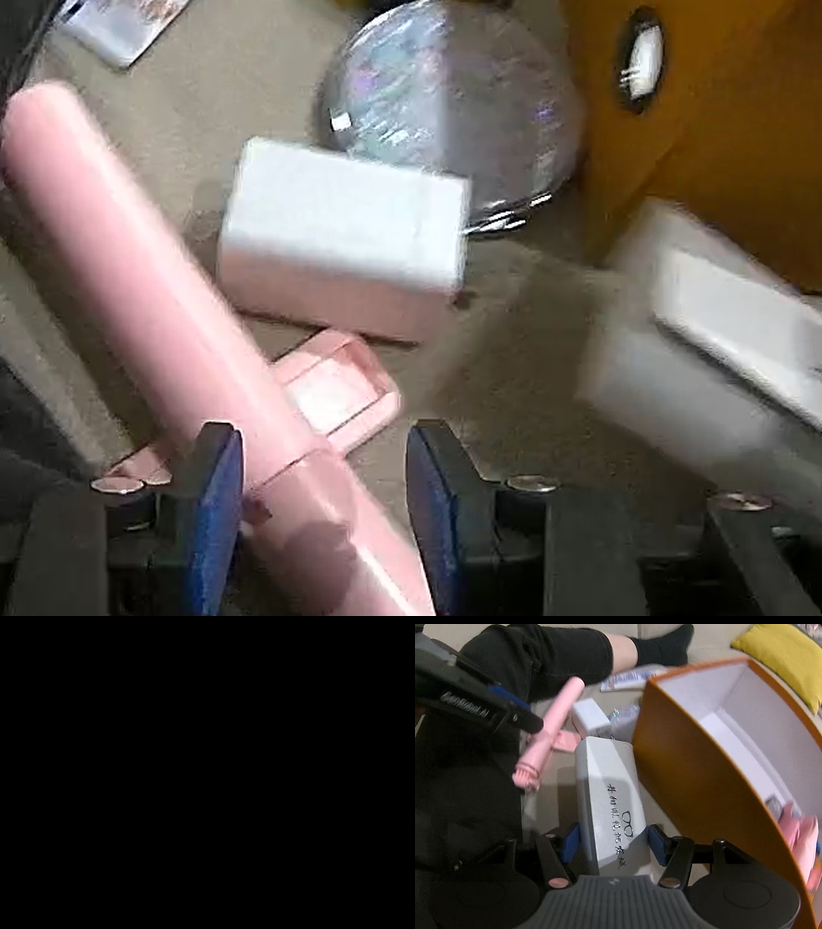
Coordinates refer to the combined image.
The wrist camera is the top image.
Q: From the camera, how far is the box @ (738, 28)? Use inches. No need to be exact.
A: 7 inches
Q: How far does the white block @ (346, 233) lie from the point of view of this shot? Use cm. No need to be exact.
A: 20 centimetres
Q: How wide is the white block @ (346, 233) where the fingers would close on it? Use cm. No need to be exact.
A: 5 centimetres
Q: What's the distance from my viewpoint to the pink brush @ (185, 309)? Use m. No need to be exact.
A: 0.20 metres
